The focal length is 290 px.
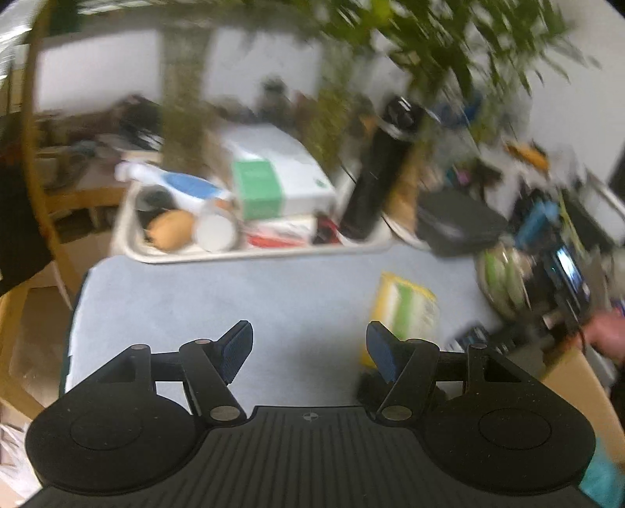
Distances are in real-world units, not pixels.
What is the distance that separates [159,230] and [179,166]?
154 millimetres

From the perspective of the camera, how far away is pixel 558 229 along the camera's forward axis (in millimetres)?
505

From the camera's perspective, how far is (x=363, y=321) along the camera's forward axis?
35.6 centimetres

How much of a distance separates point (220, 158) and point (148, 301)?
0.240m

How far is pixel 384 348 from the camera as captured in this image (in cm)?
10.8

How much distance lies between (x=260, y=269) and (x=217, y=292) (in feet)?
0.226

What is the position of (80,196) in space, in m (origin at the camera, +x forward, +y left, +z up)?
(0.531, 0.566, 0.156)

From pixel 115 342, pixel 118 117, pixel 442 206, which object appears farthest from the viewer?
pixel 118 117

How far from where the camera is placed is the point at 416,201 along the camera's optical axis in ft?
1.597

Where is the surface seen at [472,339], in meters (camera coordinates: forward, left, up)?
(0.326, -0.211, -0.104)

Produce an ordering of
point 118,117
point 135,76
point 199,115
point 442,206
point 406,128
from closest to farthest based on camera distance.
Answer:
1. point 406,128
2. point 199,115
3. point 442,206
4. point 118,117
5. point 135,76

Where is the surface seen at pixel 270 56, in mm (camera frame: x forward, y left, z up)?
(759, 130, 657)

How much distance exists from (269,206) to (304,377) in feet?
0.717

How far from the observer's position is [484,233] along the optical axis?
459 millimetres

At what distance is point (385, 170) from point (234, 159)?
230 millimetres

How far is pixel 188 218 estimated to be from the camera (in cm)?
35.3

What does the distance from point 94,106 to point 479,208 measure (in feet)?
3.782

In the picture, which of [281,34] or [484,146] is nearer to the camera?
[484,146]

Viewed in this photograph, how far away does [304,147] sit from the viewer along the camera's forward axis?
495mm

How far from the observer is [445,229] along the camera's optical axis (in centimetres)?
43.9

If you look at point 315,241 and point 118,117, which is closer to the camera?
point 315,241

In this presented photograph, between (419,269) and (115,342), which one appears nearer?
(115,342)

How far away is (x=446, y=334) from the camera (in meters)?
0.371
